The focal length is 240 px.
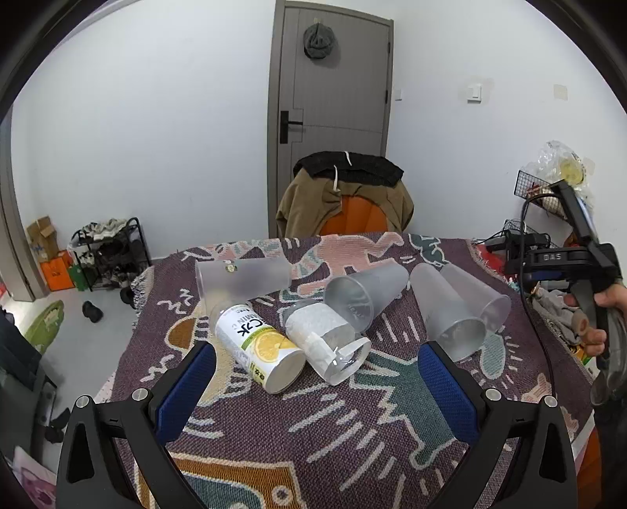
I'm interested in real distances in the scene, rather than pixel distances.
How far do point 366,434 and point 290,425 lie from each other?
84 millimetres

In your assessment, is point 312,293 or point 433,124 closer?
point 312,293

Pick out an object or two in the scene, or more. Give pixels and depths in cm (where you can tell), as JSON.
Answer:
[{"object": "lemon-label can", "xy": [258, 345], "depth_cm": 24.8}, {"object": "clear bottle", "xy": [325, 345]}, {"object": "chair", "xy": [345, 204], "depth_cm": 110.9}, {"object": "shoe rack", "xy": [106, 250]}]

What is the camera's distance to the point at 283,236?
1.19 metres

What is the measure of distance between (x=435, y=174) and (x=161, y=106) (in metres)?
1.81

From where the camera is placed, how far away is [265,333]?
0.856 ft

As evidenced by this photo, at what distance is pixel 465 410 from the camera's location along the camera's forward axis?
0.06m

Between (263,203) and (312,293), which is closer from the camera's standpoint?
(312,293)

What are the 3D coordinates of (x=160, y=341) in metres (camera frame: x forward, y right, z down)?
(0.299, -0.233, 0.105)

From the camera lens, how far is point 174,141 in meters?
1.26

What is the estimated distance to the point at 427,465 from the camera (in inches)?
7.00

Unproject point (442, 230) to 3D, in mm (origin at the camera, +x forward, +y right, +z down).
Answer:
(1229, 721, -236)

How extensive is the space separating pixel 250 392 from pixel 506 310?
0.41 meters

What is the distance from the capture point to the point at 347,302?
334 millimetres

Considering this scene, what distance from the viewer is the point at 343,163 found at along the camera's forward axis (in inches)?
40.75

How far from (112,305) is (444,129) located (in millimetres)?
2481

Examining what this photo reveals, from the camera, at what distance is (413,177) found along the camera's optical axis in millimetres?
1403

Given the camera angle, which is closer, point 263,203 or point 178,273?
point 178,273
